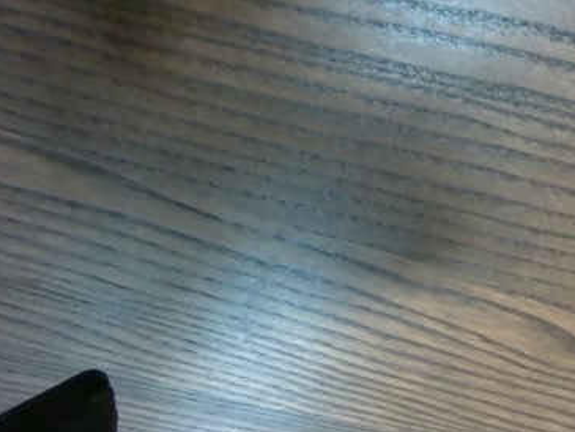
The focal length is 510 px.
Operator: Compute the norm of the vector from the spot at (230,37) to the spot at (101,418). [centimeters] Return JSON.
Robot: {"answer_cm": 9.0}
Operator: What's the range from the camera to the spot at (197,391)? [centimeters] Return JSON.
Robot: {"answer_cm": 18.5}
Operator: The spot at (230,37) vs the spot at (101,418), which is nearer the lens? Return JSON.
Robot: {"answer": "spot at (101,418)"}
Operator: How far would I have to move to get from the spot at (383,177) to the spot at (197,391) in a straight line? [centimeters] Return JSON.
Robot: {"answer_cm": 10.1}
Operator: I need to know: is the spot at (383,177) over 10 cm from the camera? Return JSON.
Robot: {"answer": true}
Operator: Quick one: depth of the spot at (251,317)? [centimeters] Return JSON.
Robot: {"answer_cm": 17.1}
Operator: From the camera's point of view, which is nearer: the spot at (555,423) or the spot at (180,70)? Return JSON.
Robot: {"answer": "spot at (180,70)"}
